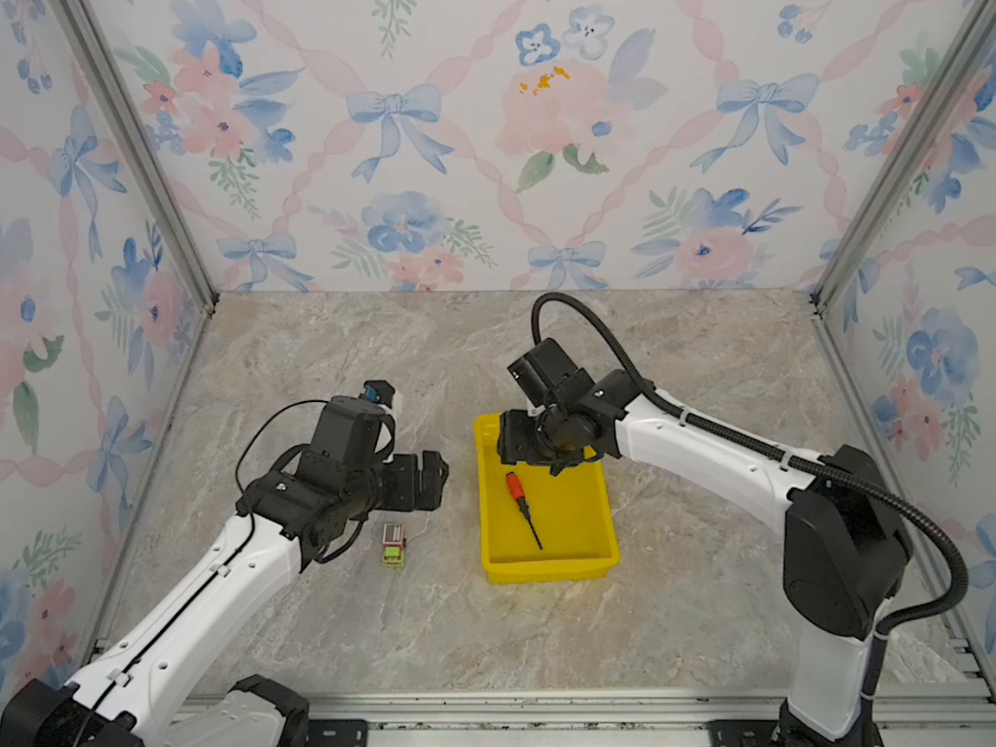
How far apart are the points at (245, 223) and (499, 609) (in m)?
0.775
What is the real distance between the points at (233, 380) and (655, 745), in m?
0.833
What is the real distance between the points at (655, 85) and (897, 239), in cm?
48.7
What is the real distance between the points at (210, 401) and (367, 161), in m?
0.475
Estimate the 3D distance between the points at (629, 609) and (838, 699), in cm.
29.8
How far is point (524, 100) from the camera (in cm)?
96.5
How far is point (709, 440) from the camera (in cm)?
56.4
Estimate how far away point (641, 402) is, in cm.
62.8
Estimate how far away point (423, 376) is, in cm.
110.8
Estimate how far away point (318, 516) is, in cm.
56.5
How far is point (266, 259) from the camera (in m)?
1.202
